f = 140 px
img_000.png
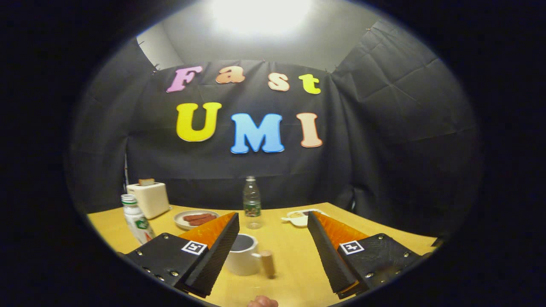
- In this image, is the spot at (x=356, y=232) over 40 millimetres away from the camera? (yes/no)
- Yes
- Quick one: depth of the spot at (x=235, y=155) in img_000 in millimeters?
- The spot at (x=235, y=155) in img_000 sits about 847 millimetres away.
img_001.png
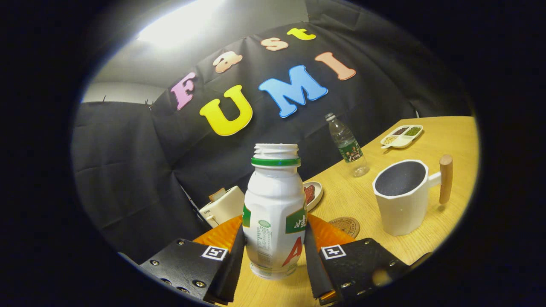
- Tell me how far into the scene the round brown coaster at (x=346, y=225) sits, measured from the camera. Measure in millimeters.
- The depth is 158 millimetres.
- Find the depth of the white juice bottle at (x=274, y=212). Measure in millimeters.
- Roughly 90 millimetres.
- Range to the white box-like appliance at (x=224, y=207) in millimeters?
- Roughly 371 millimetres.
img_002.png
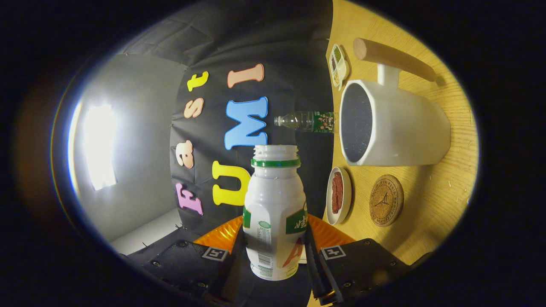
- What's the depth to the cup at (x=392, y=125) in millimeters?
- 48 millimetres.
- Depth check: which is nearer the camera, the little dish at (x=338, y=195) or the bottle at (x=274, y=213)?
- Looks like the bottle.
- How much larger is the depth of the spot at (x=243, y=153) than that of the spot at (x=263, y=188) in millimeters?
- Something like 736 millimetres.
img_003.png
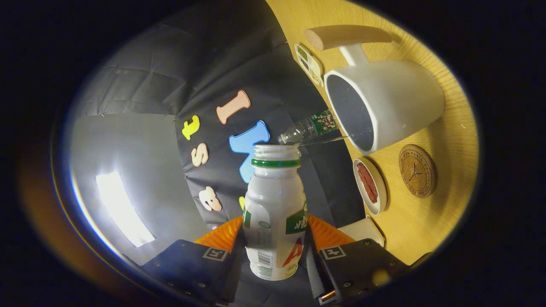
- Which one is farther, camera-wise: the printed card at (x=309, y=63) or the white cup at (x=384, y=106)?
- Probably the printed card.
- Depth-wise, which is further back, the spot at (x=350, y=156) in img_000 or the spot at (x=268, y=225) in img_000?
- That would be the spot at (x=350, y=156) in img_000.
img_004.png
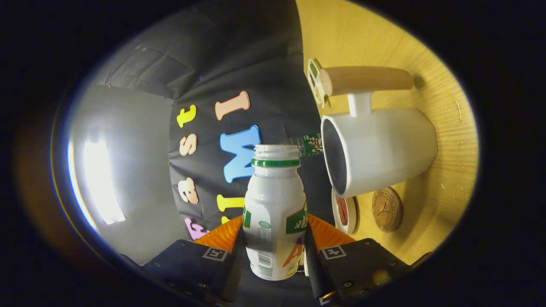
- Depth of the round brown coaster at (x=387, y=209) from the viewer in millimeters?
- About 106 millimetres.
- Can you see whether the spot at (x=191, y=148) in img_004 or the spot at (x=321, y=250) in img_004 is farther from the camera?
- I'd go with the spot at (x=191, y=148) in img_004.
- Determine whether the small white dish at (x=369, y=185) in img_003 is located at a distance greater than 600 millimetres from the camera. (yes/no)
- No
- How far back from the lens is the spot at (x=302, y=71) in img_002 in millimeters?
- Looks like 677 millimetres.
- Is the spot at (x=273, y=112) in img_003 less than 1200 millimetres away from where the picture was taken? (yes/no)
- Yes
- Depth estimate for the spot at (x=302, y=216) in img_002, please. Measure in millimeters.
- The depth is 99 millimetres.
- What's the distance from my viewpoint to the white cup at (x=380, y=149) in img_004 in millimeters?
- Approximately 58 millimetres.
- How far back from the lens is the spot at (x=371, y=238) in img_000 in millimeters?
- Roughly 65 millimetres from the viewpoint.
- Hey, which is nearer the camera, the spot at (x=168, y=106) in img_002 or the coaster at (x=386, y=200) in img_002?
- The coaster at (x=386, y=200) in img_002 sits closer.
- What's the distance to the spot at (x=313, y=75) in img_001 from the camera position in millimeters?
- Maybe 697 millimetres.
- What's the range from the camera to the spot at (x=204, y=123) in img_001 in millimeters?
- Its depth is about 794 millimetres.
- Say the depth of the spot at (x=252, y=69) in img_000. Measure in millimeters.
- Roughly 958 millimetres from the viewpoint.
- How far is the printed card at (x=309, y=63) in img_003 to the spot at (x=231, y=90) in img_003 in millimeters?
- About 719 millimetres.
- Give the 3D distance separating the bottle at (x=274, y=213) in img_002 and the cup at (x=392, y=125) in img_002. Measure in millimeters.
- It comes to 94 millimetres.
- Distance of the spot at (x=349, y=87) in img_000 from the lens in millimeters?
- 948 millimetres.
